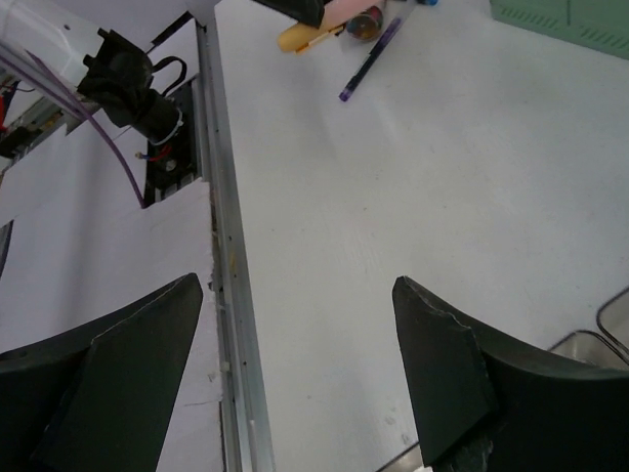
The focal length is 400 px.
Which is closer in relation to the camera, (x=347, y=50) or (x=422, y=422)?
(x=422, y=422)

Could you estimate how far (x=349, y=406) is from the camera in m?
0.294

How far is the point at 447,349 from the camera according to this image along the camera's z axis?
0.093m

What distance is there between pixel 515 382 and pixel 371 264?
277mm

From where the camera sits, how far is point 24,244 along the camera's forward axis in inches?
28.48

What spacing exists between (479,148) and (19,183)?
953 mm

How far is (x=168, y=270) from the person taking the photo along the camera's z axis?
1.541ft

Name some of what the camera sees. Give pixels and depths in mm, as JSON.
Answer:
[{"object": "tray", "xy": [621, 317], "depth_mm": 235}, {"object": "marker", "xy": [339, 15], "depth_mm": 252}, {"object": "pen", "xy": [370, 59], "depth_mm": 443}]

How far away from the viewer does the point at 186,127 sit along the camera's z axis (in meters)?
0.591

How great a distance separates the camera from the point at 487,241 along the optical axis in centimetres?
29.7

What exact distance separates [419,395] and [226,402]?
0.279 metres

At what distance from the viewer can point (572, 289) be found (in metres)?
0.255

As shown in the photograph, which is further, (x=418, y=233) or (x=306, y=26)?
(x=418, y=233)

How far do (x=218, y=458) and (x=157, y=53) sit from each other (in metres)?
0.735

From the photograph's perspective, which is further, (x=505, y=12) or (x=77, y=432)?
(x=505, y=12)

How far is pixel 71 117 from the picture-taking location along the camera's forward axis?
0.833 metres

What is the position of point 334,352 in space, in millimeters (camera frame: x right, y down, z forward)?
(16, 93, 320)

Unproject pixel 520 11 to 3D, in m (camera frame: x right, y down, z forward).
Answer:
(0.182, -0.198, 0.352)
